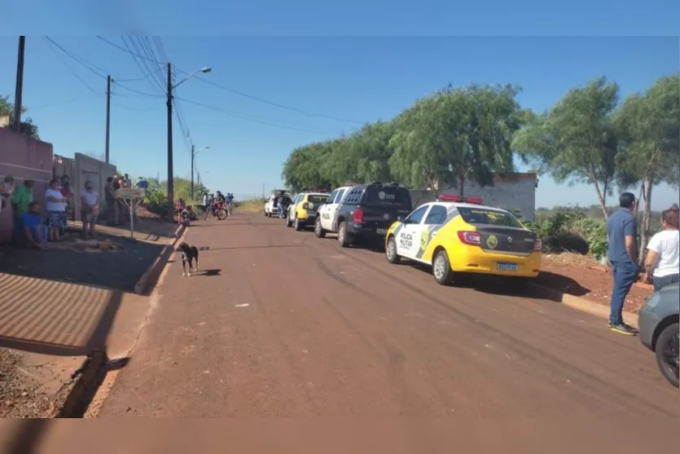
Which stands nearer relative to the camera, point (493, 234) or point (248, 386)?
point (248, 386)

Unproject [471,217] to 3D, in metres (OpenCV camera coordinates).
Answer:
(2.49, -0.18, 10.39)

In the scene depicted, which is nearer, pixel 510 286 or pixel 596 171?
pixel 510 286

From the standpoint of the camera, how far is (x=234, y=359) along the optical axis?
5.61 m

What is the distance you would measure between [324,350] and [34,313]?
3727 millimetres

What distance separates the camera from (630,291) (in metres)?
9.35

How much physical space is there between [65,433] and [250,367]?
1892 mm

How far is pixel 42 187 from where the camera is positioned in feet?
47.9

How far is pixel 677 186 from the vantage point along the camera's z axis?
3.24 metres

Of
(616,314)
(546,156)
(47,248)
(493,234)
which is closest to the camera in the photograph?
(616,314)

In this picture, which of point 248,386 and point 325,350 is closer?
point 248,386

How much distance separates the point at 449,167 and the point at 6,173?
14802 mm

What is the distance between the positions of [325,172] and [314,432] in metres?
38.4

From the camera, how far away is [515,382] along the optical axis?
509cm

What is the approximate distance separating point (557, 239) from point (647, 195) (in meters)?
3.53

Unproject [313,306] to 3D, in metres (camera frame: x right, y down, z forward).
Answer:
(-0.39, 1.18, 8.23)

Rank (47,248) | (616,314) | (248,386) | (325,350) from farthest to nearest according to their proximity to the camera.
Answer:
(47,248)
(616,314)
(325,350)
(248,386)

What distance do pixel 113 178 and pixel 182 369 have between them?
1750 cm

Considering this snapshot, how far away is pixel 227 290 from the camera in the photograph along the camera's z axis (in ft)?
31.1

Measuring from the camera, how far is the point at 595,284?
9.83 m

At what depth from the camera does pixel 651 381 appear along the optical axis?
5.32 meters

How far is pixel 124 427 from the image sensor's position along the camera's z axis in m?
3.95

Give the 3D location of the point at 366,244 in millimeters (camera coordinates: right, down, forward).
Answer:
(836, 575, 17672)
